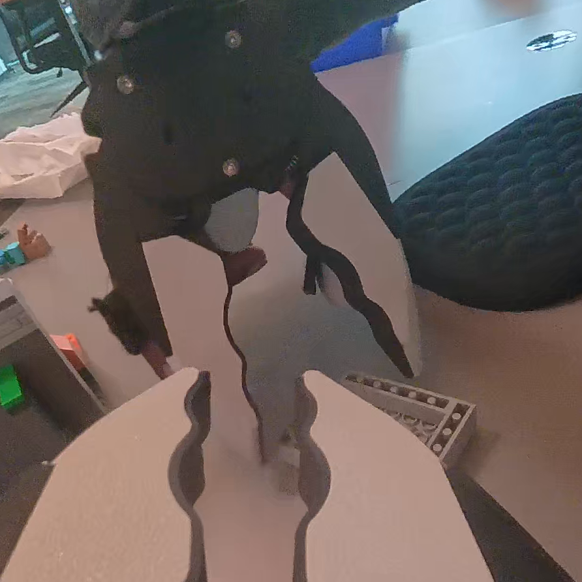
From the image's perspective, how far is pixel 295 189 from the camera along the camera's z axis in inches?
8.49

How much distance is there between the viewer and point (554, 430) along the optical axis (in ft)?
0.646

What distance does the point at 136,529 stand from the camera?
0.072m

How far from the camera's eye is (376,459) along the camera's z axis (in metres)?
0.092

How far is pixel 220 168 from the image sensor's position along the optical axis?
197 millimetres
